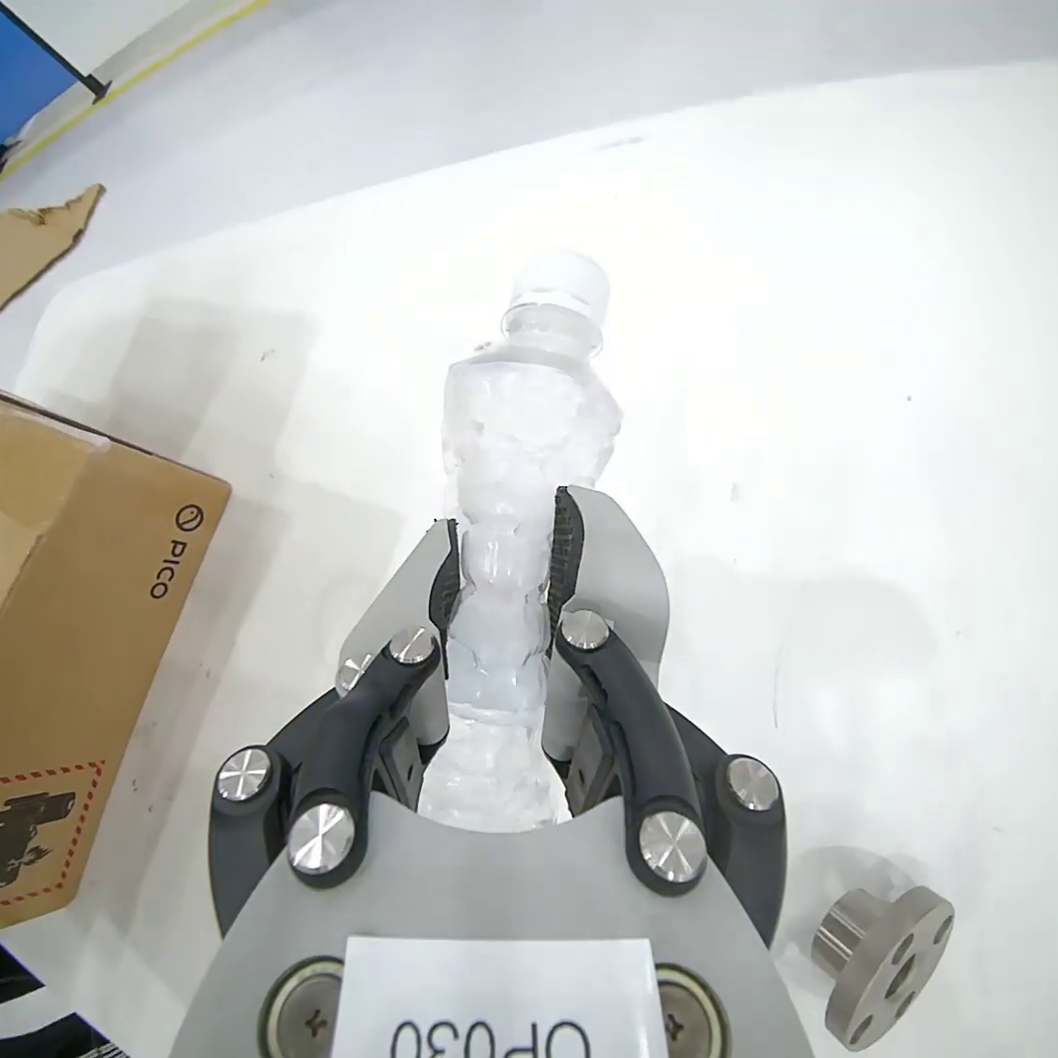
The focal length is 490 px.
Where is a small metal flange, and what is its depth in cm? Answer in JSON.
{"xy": [883, 950], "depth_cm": 12.8}
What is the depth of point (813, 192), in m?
0.227
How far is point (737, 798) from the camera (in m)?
0.065
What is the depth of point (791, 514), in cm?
20.1
